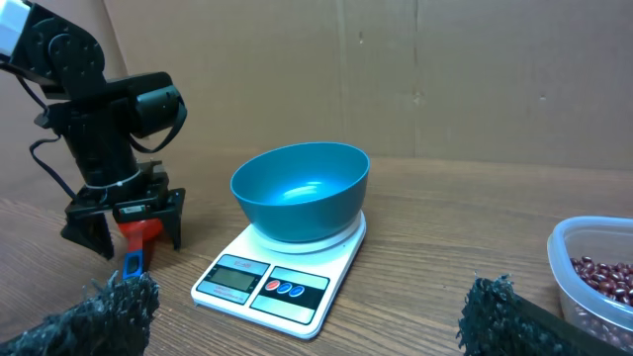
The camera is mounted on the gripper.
In the image, does the gripper appear to the left of the white scale at x=271, y=281? True or false?
False.
Looking at this shot, is the blue bowl at x=300, y=184 on the right side of the fingertips? True or false?
False.
Vertical direction only, in the image: which way is the blue bowl at x=300, y=184 from the white scale at x=271, y=281, up or down?
Up.
